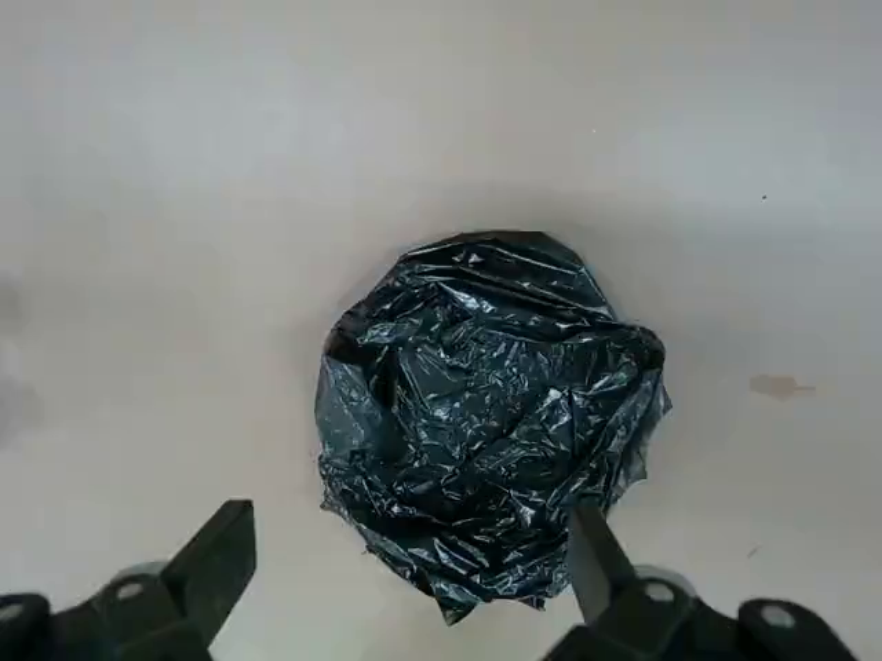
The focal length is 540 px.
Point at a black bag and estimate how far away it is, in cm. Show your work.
Position in the image: (488, 398)
Opposite edges: (367, 541), (603, 297)
Span in the image = √((603 - 367)² + (541 - 297)²) = 339 px
True span ≈ 33.0 cm
Depth = focal length × true span / span in the image = 540 × 33.0 / 339 = 52.6 cm
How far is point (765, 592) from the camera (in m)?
0.627
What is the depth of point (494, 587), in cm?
53.5
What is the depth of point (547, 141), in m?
0.477
